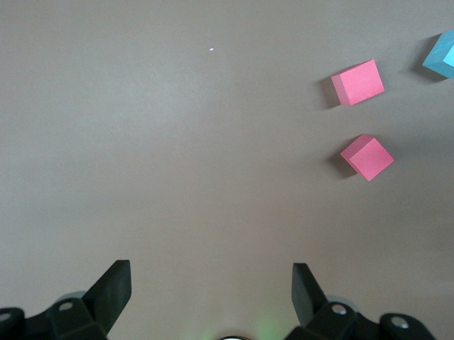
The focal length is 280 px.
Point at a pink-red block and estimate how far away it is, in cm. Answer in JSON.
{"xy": [358, 83], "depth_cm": 47.8}
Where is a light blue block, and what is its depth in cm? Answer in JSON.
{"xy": [438, 60], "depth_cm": 47.1}
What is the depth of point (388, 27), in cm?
50.5
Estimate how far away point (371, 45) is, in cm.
51.5
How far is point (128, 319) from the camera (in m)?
0.725
